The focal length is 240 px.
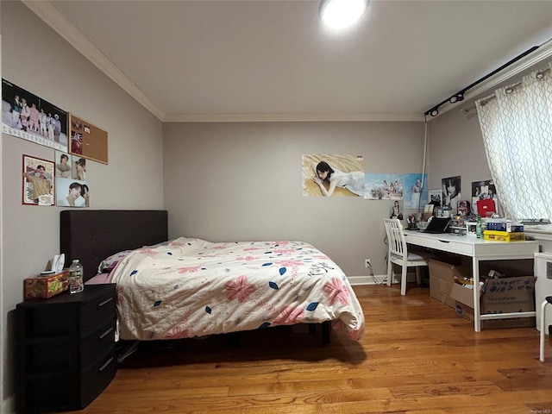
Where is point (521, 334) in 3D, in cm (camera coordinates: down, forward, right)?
(107, 202, 207)

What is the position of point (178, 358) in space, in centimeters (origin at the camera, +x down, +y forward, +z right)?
(113, 178, -73)

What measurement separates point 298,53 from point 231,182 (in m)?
1.84

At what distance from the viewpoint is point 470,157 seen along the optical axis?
286cm

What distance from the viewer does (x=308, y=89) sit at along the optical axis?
2643 millimetres

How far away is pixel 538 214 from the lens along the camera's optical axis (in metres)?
2.18

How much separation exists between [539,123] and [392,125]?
5.14ft

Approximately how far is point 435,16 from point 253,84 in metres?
1.60

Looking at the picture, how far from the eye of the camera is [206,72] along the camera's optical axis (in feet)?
7.59

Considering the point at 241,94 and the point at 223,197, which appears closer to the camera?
the point at 241,94

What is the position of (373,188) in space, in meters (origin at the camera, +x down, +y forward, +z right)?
(-0.27, 3.44, 1.41)

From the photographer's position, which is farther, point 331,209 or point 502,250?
point 331,209

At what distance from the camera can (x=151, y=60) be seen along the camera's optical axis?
2.12 m

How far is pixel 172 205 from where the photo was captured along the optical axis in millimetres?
3334

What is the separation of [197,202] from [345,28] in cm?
259

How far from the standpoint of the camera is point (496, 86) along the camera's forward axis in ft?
8.33

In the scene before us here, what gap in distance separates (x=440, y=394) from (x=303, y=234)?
87.3 inches

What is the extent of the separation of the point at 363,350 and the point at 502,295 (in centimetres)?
138

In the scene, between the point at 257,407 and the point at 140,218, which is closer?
the point at 257,407

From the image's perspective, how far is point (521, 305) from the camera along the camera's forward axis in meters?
2.10

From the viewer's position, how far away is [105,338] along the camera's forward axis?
1495 millimetres

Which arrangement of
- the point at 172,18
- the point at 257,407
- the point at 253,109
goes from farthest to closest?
the point at 253,109
the point at 172,18
the point at 257,407

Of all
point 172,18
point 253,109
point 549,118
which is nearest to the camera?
point 172,18
